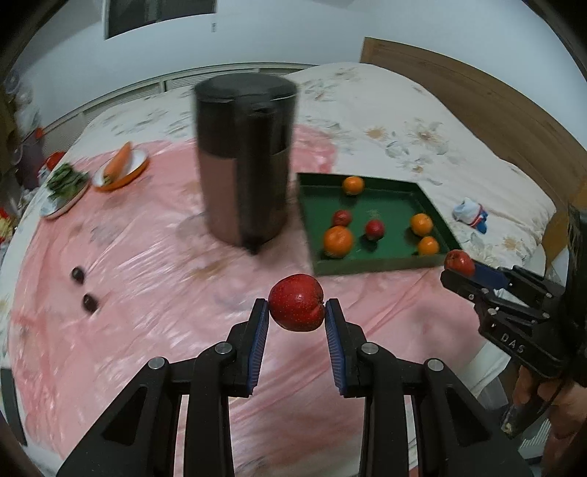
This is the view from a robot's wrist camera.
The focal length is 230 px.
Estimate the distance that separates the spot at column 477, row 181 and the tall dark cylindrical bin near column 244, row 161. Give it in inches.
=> From the spot at column 477, row 181 to the tall dark cylindrical bin near column 244, row 161 it is 29.1 in.
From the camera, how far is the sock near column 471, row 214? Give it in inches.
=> The sock near column 471, row 214 sits 16.2 in from the camera.
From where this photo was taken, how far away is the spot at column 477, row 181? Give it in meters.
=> The depth of the spot at column 477, row 181 is 0.531 m.
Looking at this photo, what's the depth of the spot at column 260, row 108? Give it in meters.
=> The spot at column 260, row 108 appears at a camera distance of 0.152 m.
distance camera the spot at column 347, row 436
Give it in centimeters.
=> In camera coordinates, the spot at column 347, row 436 has a depth of 16.9 cm.
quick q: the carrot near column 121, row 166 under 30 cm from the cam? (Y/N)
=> N
